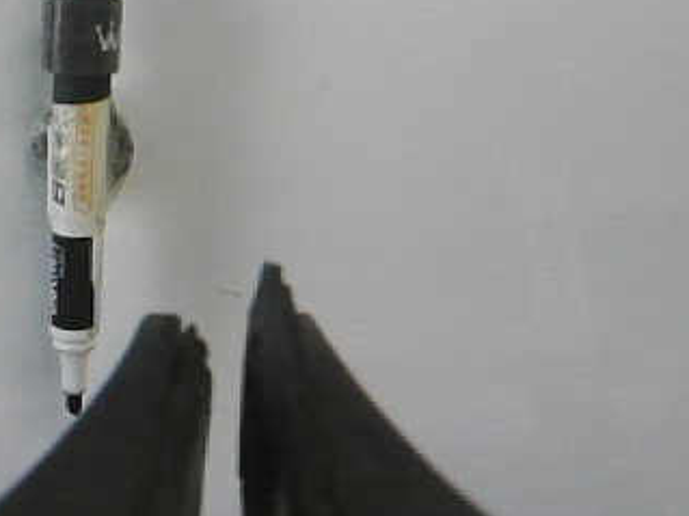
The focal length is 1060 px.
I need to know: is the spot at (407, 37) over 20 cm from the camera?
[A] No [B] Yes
B

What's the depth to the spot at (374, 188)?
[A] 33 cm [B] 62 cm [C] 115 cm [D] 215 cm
A

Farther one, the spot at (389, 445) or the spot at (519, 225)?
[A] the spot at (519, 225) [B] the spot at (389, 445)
A

